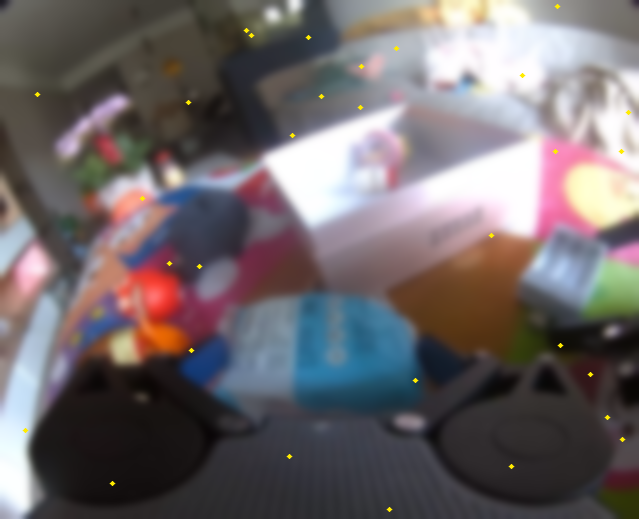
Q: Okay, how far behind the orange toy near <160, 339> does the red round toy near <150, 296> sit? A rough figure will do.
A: 43 mm.
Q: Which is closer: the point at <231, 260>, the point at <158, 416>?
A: The point at <158, 416>.
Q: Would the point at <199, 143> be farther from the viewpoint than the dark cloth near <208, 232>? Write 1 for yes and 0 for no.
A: 1
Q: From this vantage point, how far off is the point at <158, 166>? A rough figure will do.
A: 1046 mm.
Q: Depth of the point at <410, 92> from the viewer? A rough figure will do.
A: 991 mm.
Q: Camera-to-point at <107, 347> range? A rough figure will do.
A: 238 mm.
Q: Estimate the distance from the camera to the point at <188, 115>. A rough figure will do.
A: 3018 mm.
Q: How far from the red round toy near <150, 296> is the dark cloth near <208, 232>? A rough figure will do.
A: 81 mm.
